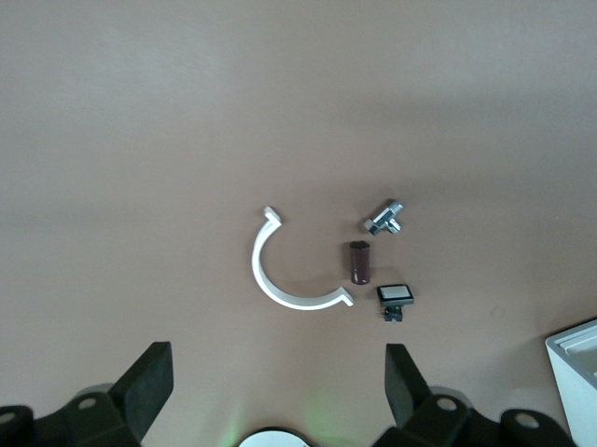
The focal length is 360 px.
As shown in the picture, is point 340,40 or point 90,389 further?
point 90,389

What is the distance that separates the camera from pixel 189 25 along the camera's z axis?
435 millimetres

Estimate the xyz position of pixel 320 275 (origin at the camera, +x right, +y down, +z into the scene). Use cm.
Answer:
(3.0, 7.4, 56.5)

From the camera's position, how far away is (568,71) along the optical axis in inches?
18.29

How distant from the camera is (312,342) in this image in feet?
2.010

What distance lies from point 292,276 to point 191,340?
0.209m

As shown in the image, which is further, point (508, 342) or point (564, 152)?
point (508, 342)

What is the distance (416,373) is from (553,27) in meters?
0.517

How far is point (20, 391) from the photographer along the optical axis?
63.6 centimetres

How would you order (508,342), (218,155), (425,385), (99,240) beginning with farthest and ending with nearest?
1. (508,342)
2. (99,240)
3. (218,155)
4. (425,385)

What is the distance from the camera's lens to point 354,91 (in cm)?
46.8

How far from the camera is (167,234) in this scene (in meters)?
0.534

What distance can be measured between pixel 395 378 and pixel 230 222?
1.382ft

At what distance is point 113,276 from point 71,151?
0.636 feet

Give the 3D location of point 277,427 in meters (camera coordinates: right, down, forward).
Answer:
(-0.046, 0.382, 0.684)

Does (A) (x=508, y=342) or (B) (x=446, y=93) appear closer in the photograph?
(B) (x=446, y=93)

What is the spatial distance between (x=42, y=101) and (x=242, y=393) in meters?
0.549

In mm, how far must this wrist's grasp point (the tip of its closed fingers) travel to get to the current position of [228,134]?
381

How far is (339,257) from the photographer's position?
555 mm

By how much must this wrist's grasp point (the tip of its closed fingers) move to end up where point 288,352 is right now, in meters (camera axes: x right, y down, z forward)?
(-0.012, 0.152, 0.455)

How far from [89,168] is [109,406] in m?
0.478

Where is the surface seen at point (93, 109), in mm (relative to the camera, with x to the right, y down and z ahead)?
(-271, -154, 467)

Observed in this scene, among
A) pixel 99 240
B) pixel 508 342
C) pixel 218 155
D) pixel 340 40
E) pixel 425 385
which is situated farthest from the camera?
pixel 508 342

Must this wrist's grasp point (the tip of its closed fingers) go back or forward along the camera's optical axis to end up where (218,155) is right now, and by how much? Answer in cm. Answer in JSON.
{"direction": "forward", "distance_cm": 32.9}

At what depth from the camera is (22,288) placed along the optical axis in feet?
1.842

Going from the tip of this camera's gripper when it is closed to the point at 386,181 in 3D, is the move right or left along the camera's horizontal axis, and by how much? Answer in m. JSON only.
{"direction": "right", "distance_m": 0.131}

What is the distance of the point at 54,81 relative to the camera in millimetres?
454
